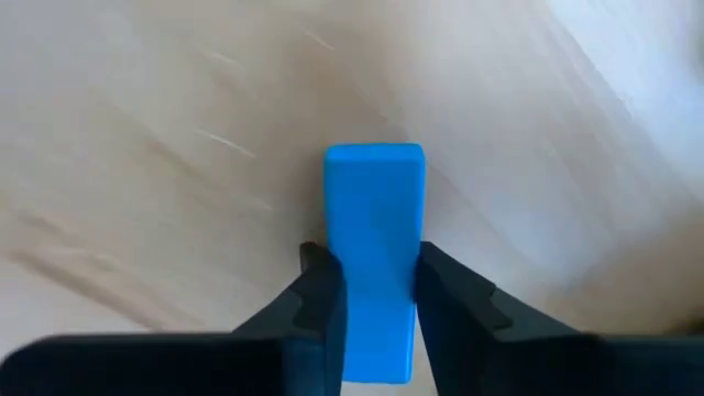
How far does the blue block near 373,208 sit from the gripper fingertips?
1.1in.
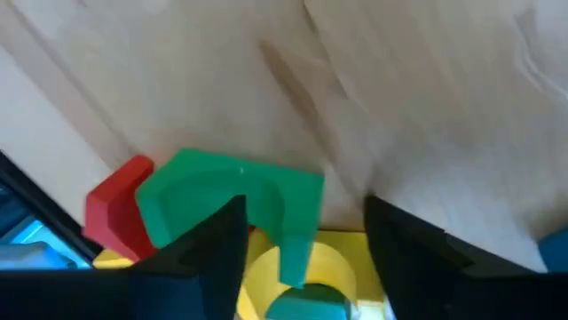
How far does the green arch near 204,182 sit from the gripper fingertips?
1.7in.
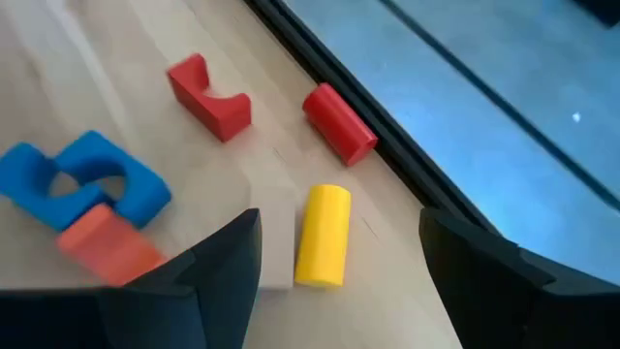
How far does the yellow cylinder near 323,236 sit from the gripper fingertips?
3.3in.
